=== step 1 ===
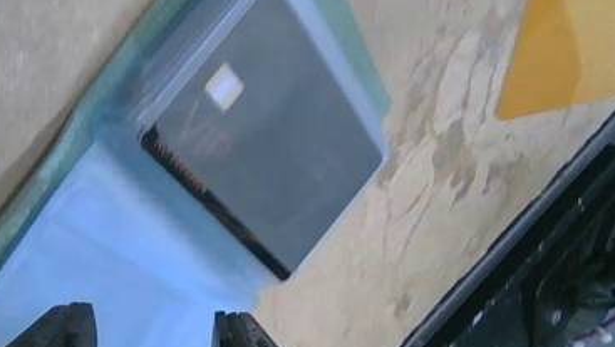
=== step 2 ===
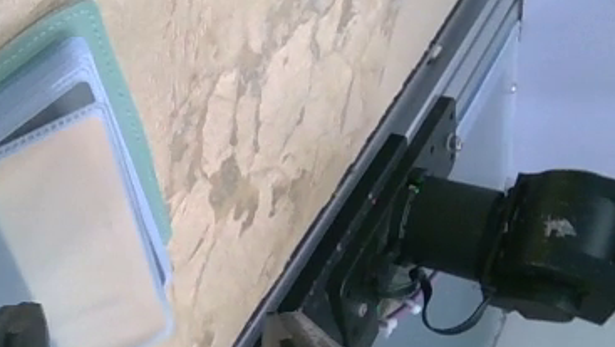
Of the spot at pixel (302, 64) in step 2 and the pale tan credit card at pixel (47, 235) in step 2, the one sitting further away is the spot at pixel (302, 64) in step 2.
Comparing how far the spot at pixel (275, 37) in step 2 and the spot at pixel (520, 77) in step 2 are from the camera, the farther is the spot at pixel (520, 77) in step 2.
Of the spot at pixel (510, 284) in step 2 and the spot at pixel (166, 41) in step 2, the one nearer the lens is the spot at pixel (166, 41) in step 2.
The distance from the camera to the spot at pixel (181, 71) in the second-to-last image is 17.6 centimetres.
